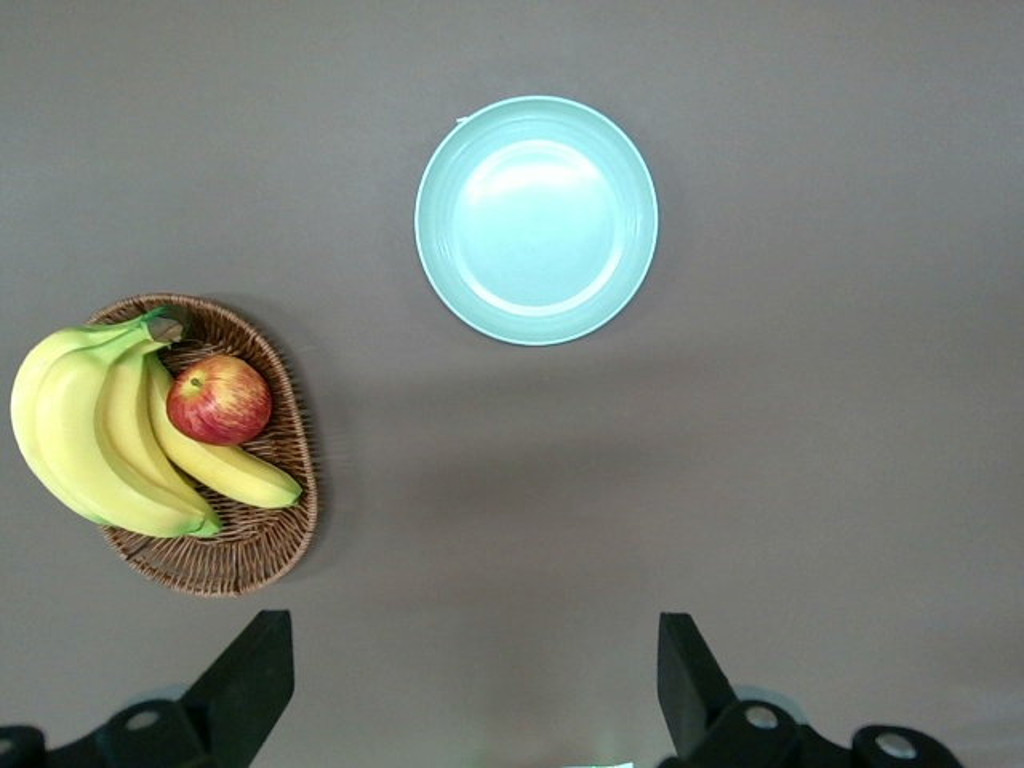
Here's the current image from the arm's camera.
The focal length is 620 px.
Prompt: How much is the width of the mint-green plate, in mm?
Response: 199 mm

